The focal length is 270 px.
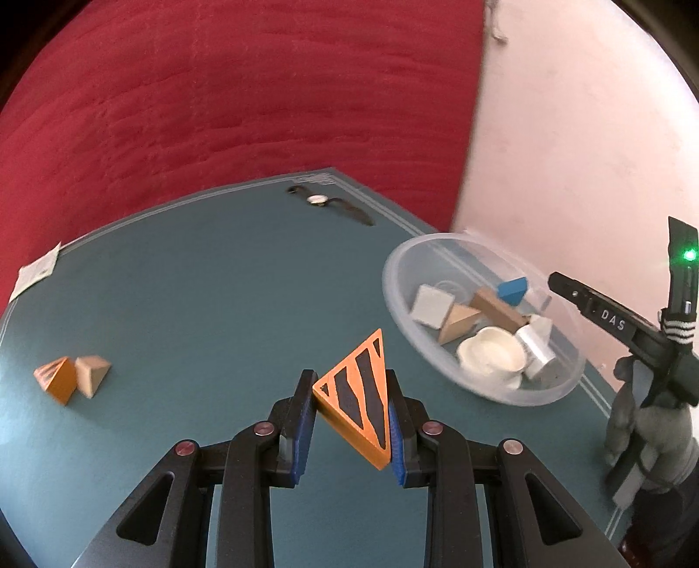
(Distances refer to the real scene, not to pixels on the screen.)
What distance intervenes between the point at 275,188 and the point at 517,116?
2.401 feet

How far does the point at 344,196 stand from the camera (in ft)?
1.463

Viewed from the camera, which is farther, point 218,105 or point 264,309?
point 218,105

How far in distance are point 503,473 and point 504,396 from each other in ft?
0.394

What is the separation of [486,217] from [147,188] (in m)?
0.962

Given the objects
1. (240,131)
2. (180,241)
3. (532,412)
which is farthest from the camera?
(240,131)

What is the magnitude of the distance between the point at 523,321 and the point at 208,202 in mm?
496

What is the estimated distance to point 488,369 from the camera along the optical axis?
19.0 cm

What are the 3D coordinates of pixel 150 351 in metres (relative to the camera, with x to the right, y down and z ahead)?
(-0.179, 0.039, 0.191)

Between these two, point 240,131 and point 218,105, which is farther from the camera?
point 240,131

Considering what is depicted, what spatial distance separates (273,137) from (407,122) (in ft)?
1.151

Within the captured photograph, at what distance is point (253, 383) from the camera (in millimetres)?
186

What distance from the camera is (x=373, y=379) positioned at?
0.107m

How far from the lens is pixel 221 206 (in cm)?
39.1

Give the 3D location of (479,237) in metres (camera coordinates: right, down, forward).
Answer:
(0.451, -0.249, 0.858)

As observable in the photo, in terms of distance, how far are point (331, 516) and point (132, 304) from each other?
11.01 inches

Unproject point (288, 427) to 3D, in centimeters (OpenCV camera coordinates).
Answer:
(-2.0, 3.8, 7.8)

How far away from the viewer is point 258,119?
16.40 inches

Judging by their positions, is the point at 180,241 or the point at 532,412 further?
the point at 180,241

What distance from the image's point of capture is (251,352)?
0.206 m

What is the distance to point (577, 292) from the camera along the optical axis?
164mm

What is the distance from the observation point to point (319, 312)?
0.806 feet

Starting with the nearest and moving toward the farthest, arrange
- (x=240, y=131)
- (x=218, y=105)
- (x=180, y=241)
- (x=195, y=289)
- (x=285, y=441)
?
(x=285, y=441), (x=195, y=289), (x=180, y=241), (x=218, y=105), (x=240, y=131)
